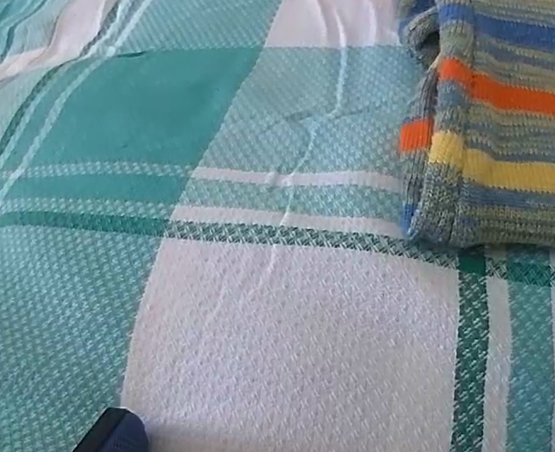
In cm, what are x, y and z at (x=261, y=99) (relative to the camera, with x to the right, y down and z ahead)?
(-0.6, -4.1, 16.9)

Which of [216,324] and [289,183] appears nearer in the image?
[216,324]

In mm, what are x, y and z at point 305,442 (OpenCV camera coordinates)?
(4, 39, 90)

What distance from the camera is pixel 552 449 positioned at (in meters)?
0.077

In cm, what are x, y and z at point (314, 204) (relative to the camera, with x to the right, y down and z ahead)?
(0.9, -0.5, 13.0)

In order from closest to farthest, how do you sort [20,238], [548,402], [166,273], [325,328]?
[548,402] < [325,328] < [166,273] < [20,238]

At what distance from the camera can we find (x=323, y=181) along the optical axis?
13.5 centimetres

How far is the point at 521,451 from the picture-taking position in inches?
3.10

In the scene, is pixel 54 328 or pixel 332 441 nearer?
pixel 332 441

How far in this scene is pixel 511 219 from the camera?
0.354 ft

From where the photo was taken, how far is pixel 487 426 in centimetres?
8.4

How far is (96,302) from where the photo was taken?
12.5 cm

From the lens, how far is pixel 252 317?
111 millimetres

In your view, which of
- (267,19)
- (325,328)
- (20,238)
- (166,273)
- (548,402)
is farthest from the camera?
(267,19)

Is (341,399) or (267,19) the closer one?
(341,399)

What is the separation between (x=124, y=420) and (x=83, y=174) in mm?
92

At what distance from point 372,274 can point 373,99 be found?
6.8cm

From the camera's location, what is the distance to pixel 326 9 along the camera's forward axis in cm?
20.4

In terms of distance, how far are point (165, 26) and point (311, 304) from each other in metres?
0.166

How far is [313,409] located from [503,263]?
51mm

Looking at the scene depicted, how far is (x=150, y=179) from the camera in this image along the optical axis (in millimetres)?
153

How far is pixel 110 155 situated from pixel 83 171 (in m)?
0.010

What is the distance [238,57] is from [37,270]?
0.343 ft
